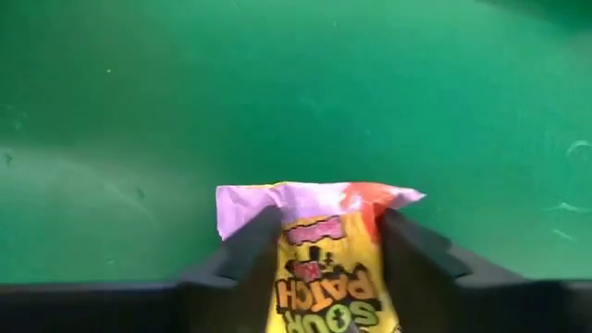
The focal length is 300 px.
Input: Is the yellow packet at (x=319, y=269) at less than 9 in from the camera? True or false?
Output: true
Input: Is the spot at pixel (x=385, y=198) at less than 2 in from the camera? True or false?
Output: false
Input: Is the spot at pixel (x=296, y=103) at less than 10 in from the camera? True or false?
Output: true
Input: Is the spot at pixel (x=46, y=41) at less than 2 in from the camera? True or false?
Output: false
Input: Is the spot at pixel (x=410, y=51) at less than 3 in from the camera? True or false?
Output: false
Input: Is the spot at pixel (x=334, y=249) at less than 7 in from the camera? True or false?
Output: true
